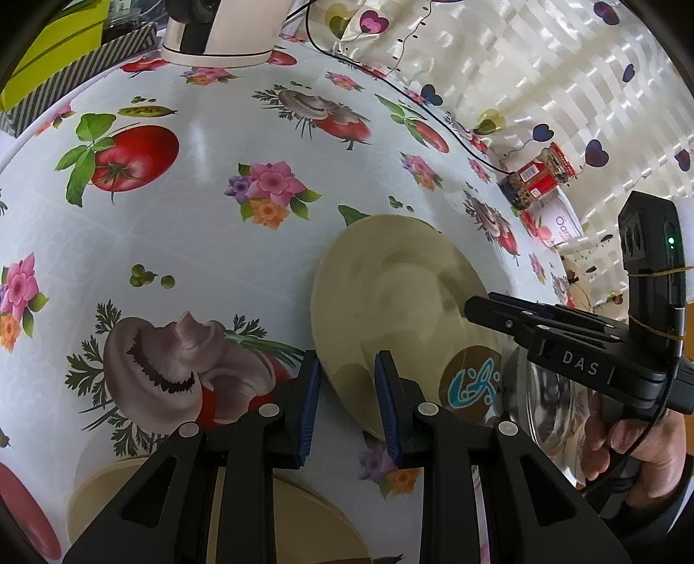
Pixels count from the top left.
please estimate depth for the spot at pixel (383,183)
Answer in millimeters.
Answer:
209 mm
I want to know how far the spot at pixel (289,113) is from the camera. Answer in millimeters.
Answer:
193 mm
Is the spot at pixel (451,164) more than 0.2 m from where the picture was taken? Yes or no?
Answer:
yes
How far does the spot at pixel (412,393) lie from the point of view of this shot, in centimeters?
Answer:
8.9 cm
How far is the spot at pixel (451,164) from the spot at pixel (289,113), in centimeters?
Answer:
21.7 cm
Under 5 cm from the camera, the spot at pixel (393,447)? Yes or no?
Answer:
no
